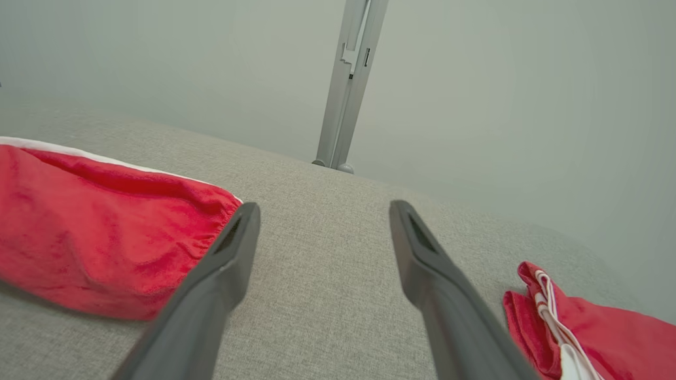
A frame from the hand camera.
Between the point at (266, 238) and the point at (388, 190), which is at greater depth? Answer: the point at (388, 190)
Give me the depth of the point at (659, 46). Answer: 559mm
Compare the depth of the point at (506, 30) and the point at (428, 371). Which is farther? Answer: the point at (506, 30)
What's the camera's distance to the point at (112, 252)? Answer: 189mm
How far from the camera would you say the point at (652, 129) is? Answer: 620mm
distance the point at (388, 190) and the point at (506, 30) Answer: 398mm
Estimate the true distance between the point at (266, 238) and the point at (428, 371). Answer: 165mm
